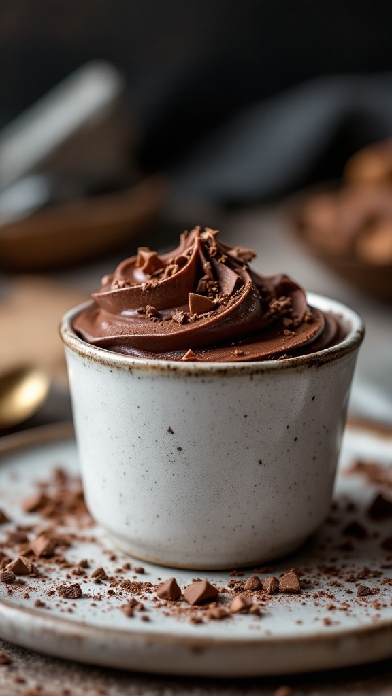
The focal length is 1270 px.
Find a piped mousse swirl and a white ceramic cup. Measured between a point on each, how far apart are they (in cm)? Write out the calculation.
Piped mousse swirl: pixel (201, 308), depth ≈ 35.3 cm
White ceramic cup: pixel (211, 448), depth ≈ 34.3 cm
Difference in the image plane ≈ 3.8 cm
Depth difference = 35.3 − 34.3 = 1.0 cm
Straight-line distance = √(difference in the image plane² + depth difference²) = √(3.8² + 1.0²) = 3.9 cm
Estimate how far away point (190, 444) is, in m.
0.343
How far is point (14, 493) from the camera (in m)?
0.409
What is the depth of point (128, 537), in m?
0.362
